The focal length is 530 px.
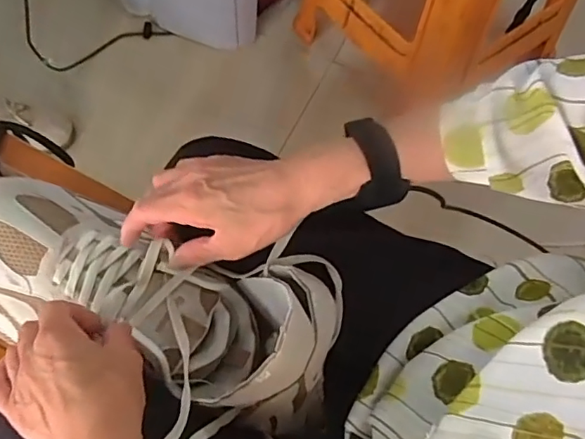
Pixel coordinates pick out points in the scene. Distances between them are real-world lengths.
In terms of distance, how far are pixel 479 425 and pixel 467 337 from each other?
0.278 ft

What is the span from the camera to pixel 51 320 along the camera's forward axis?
0.33m

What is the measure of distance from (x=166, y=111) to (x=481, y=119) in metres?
0.77

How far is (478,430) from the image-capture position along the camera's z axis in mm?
306

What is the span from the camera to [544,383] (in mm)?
294

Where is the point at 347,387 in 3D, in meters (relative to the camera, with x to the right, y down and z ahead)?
(0.048, 0.146, 0.453)

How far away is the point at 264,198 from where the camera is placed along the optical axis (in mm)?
368

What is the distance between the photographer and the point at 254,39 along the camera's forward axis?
1.06m

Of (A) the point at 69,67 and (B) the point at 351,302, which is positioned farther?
(A) the point at 69,67

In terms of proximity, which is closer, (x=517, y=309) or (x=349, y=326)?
(x=517, y=309)

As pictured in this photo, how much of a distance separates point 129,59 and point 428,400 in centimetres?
88.9

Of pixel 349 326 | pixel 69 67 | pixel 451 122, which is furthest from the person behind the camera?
pixel 69 67

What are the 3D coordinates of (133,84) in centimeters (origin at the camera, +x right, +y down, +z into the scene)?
(-29.9, -25.2, 102.4)

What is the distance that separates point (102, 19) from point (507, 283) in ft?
3.11

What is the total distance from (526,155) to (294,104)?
0.73 meters

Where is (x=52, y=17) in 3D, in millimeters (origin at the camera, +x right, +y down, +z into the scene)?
(-441, -366, 1003)

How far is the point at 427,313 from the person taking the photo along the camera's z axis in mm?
407

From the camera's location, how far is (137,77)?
3.374ft

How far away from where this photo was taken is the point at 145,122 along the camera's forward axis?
3.332 feet

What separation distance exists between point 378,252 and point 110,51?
2.589 feet

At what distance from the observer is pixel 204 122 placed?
1034mm

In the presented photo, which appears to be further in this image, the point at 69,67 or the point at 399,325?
the point at 69,67

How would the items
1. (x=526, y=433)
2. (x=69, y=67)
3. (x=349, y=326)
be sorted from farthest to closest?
(x=69, y=67) > (x=349, y=326) > (x=526, y=433)
